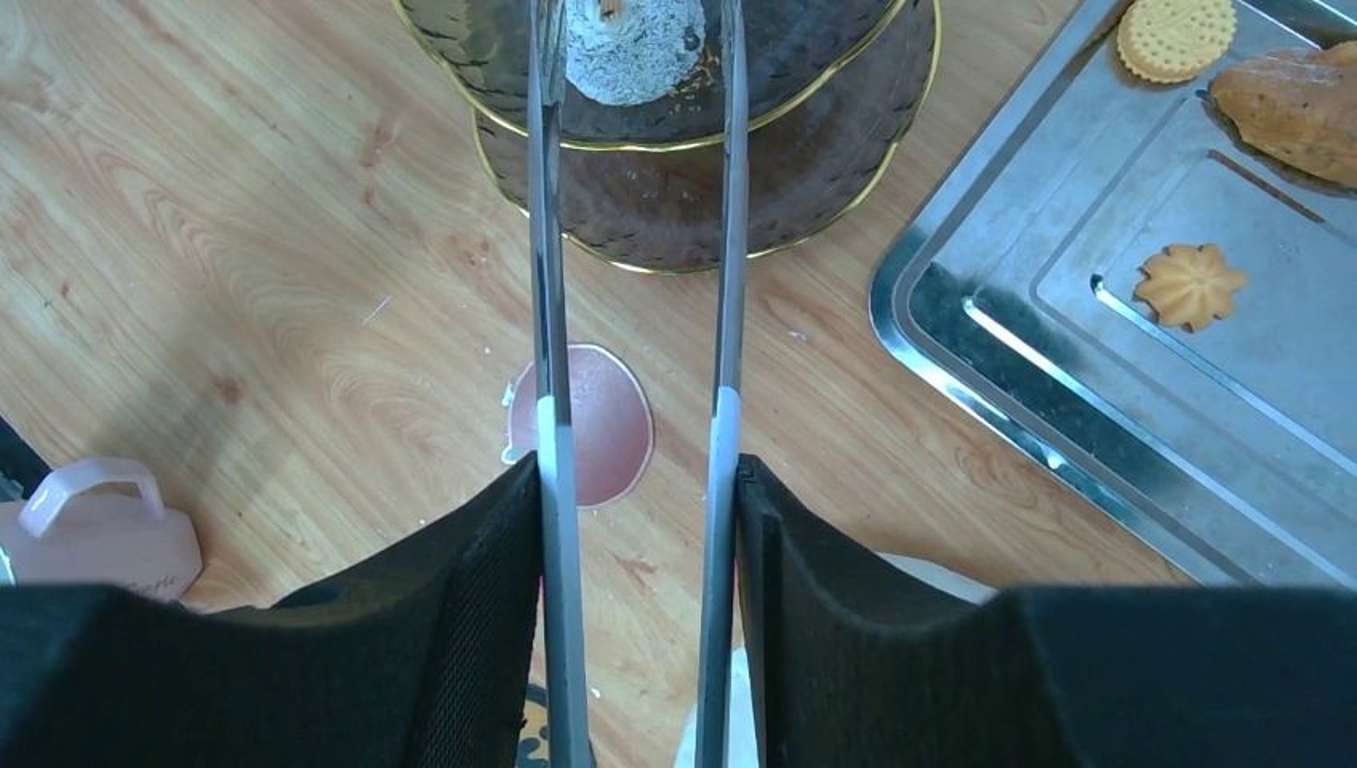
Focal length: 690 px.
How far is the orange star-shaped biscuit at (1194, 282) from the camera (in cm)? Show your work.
Actual size ≈ 4.2 cm
Edge pixels: (1157, 320), (1222, 255)
Size in pixels = √((1222 − 1157)² + (320 − 255)²) = 92 px
Depth = focal length × actual size / size in pixels = 690 × 4.2 / 92 = 31.5 cm
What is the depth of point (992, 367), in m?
0.344
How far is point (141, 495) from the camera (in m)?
0.367
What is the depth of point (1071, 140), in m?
0.343
